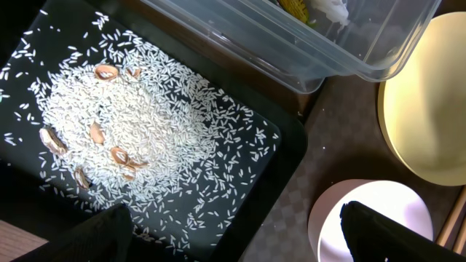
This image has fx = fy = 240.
Question: I wonder which is closer to the gripper fingertips, the black tray at pixel [258, 204] or the white bowl at pixel [386, 196].
Answer: black tray

